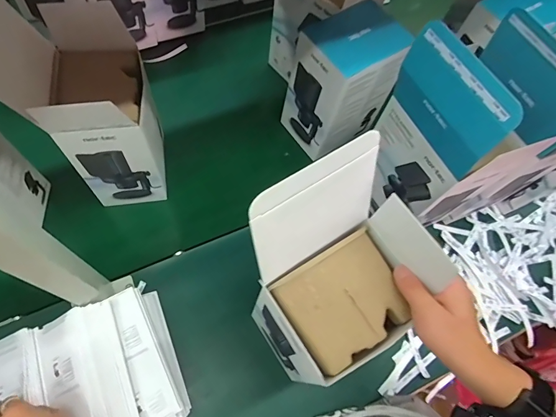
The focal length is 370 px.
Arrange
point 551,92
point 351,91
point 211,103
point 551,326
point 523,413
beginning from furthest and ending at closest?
1. point 211,103
2. point 551,326
3. point 351,91
4. point 551,92
5. point 523,413

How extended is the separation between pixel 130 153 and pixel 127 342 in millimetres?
267

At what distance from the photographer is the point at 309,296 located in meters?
0.409

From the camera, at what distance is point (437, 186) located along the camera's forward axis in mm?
518

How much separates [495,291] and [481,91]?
16.48 inches

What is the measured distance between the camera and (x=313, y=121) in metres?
0.676

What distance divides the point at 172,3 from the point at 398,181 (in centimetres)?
58.1

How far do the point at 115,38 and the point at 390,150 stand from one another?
43.6 centimetres

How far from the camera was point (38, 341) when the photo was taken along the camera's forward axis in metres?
0.527

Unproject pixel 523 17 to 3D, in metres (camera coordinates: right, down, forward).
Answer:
(0.263, -0.207, 0.418)

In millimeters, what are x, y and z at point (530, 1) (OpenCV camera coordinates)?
(452, -375, 701)

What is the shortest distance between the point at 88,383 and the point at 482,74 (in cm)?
58.5

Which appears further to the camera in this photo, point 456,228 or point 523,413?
point 456,228

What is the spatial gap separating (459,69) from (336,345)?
0.314m

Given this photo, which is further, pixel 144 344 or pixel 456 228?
pixel 456 228

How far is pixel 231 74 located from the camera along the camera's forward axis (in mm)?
1132

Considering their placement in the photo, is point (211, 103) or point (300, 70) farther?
point (211, 103)

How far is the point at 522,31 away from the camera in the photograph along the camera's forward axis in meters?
0.430

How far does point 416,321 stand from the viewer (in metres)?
0.396

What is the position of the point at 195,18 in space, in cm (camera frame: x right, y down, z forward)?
(-18.7, -42.9, 81.1)

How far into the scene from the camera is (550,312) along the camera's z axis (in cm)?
66.5

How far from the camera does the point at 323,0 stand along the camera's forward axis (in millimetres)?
601

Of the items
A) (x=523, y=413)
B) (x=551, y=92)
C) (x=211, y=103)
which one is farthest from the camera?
(x=211, y=103)
